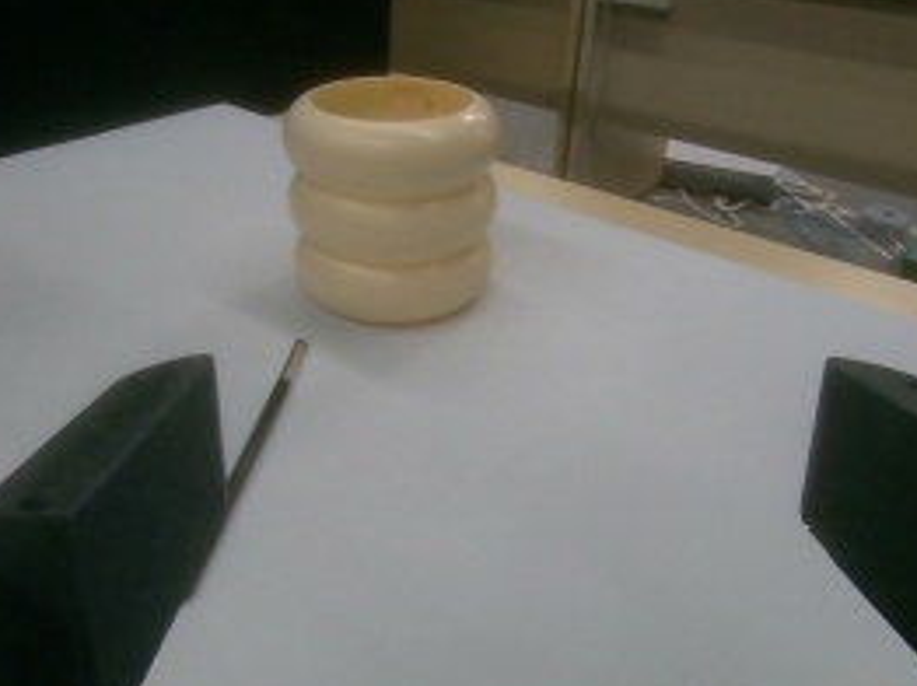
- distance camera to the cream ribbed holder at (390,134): 32 centimeters
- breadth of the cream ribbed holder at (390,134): 10 centimeters
